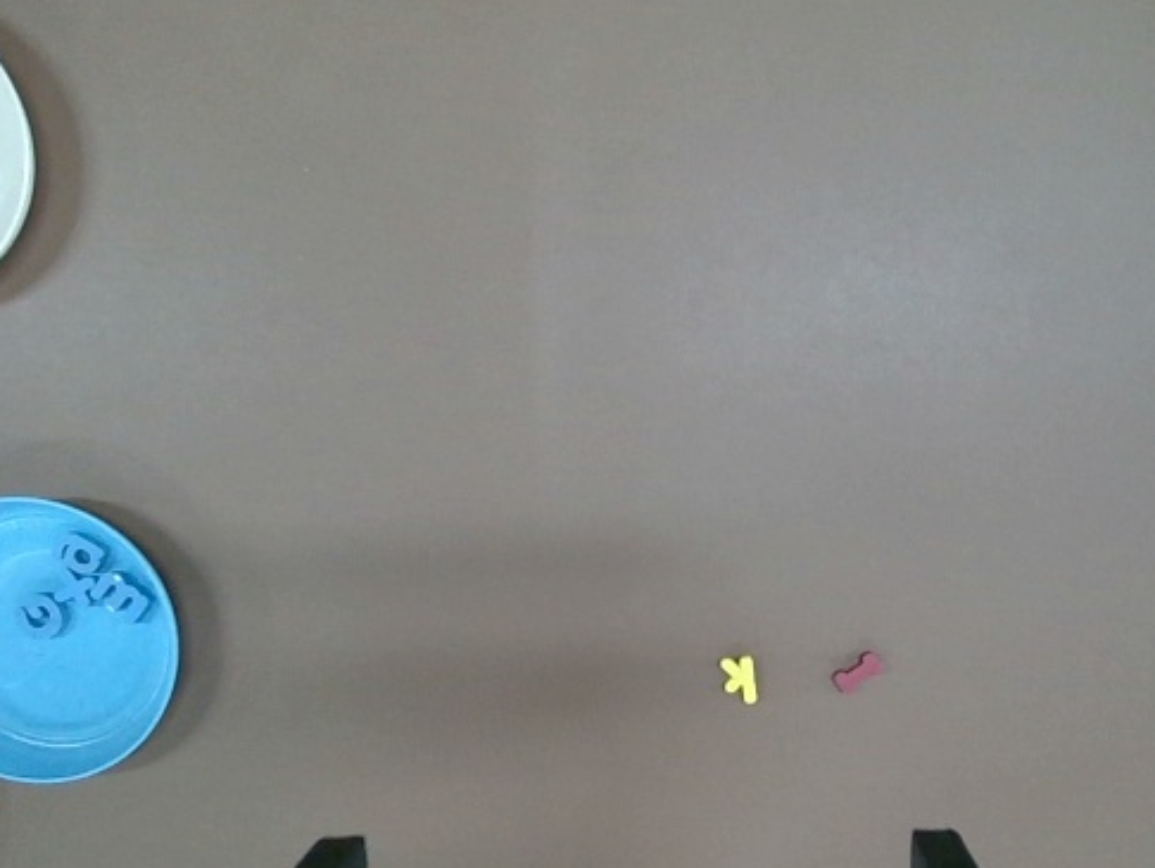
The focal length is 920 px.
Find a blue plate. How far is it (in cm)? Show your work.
Pixel: (55, 617)
Opposite edges: (57, 502), (57, 781)
Size in the image = 781 - 502 = 279 px
Real size ≈ 19.6 cm
Depth = focal length · real size / size in the image = 920 · 19.6 / 279 = 64.6 cm
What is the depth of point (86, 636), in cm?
63.4
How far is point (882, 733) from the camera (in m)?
0.649
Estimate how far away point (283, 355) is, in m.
0.617
